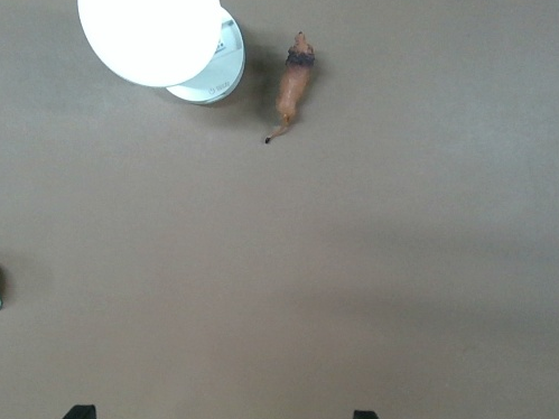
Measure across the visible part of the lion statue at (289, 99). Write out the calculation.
True span ≈ 12.3 cm
Opposite edges: (280, 135), (306, 39)
Span in the image = √((306 - 280)² + (135 - 39)²) = 99 px
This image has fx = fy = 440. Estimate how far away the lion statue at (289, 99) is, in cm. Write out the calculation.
Distance from the camera = focal length · true span / span in the image = 440 · 12.3 / 99 = 54.7 cm
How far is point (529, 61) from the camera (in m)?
0.556
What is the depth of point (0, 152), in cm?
60.6
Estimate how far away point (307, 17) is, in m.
0.551
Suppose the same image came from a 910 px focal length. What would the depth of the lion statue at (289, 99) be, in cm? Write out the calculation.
Distance from the camera = focal length · true span / span in the image = 910 · 12.3 / 99 = 113.1 cm
